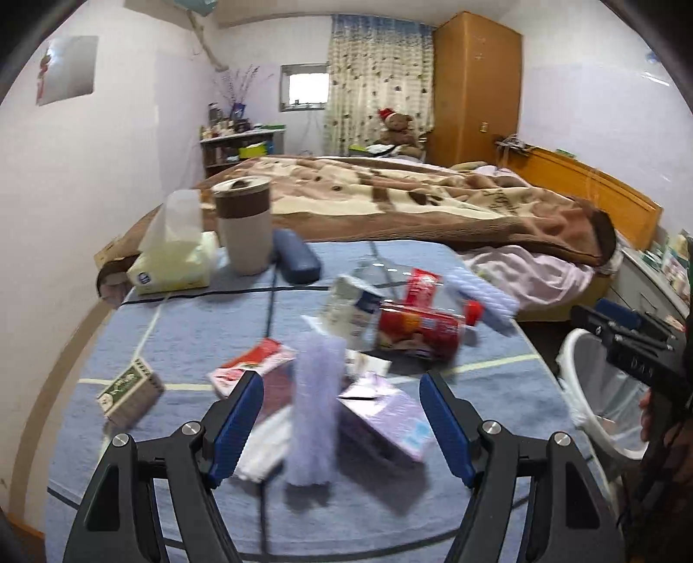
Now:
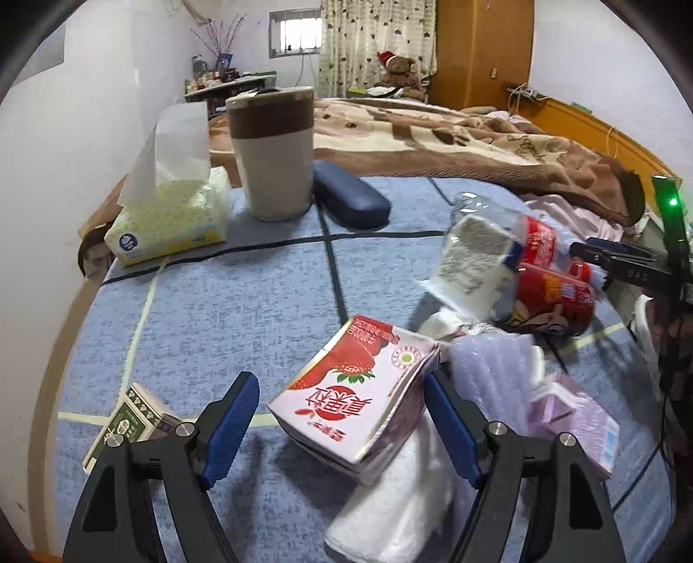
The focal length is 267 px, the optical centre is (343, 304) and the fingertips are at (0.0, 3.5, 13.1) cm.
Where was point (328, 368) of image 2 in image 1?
[240, 361]
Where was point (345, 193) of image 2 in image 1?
[290, 257]
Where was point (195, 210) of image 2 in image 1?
[190, 263]
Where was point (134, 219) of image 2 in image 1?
[149, 263]
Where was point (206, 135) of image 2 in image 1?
[199, 210]
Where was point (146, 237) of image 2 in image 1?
[156, 277]
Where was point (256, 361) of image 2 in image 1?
[211, 357]
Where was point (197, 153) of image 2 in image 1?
[193, 223]
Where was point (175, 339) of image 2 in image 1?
[167, 342]
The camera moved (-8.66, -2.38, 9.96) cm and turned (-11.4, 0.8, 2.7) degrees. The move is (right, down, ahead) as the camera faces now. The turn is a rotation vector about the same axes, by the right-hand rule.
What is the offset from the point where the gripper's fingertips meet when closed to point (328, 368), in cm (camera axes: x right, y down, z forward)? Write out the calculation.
Match in image 1: (240, 361)
Lens distortion: too large to triangulate
Depth by eye ~ 11.3 cm
Right of the camera = (x - centre x) * depth / focal length = (328 - 343) * 11.3 / 267 = -0.6 cm
Down from the camera = (y - centre y) * depth / focal length = (368 - 304) * 11.3 / 267 = 2.7 cm
From the fingertips = (right, down, depth) - fingertips = (-0.6, 2.7, 11.3) - (0.0, 3.5, 13.1) = (-0.6, -0.8, -1.8) cm
Between the fingers? maybe
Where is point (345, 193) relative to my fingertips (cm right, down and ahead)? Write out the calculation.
Match in image 1: (290, 257)
Lens distortion: small
Without the rotation = (290, 257) rotated by (11.4, -0.8, -2.7) degrees = (279, 202)
Shift in x = 279 - 345 = -66 px
Pixels from centre = 279 - 343 = -64 px
Depth = (focal length * move right - pixels from centre * move ahead) / shift = (267 * (-8.66) - (-64) * 9.96) / (-66) = (-2312.22 - (-637.44)) / (-66) = -1674.78 / (-66) = 25.4 cm
Right of the camera ~ 0.2 cm
Down from the camera ~ -11.2 cm
From the fingertips = (right, down, depth) - fingertips = (0.2, -11.2, 25.4) - (0.0, 3.5, 13.1) = (0.2, -14.7, 12.3) cm
Between the fingers? no
